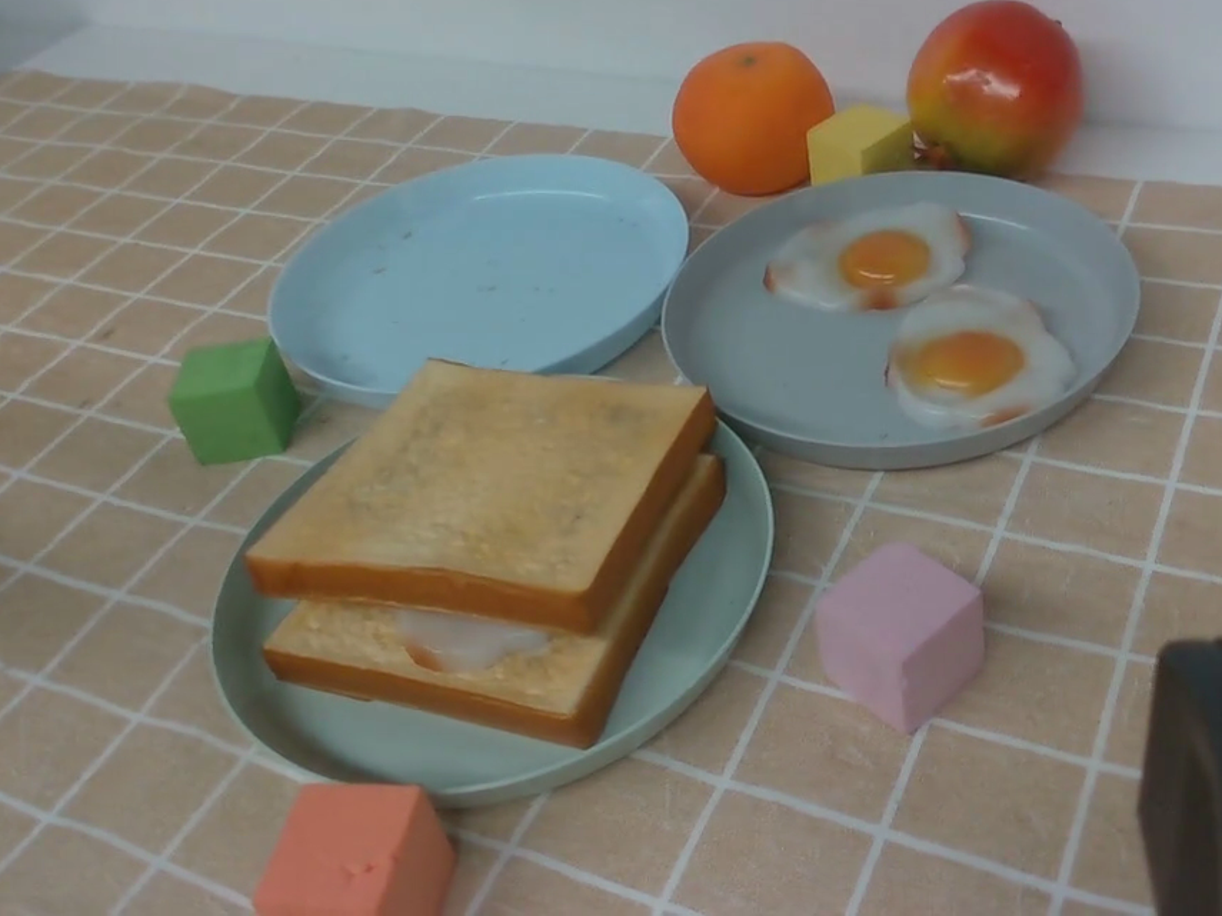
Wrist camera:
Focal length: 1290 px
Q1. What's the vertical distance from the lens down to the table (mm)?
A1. It's 318 millimetres up.

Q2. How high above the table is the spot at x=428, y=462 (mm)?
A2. Its height is 44 millimetres.

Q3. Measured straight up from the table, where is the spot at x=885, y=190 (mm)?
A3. Its height is 17 millimetres.

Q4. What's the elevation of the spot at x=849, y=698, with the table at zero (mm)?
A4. It's 0 millimetres up.

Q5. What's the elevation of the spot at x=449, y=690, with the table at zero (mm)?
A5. It's 16 millimetres up.

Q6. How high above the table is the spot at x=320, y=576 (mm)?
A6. Its height is 43 millimetres.

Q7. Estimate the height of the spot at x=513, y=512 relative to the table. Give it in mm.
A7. It's 47 millimetres up.

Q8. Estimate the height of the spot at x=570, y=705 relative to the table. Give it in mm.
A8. Its height is 19 millimetres.

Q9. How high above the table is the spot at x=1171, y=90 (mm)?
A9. It's 17 millimetres up.

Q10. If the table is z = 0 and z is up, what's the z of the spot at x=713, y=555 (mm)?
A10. Its height is 0 millimetres.

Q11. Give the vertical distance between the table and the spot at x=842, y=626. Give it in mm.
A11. Its height is 32 millimetres.

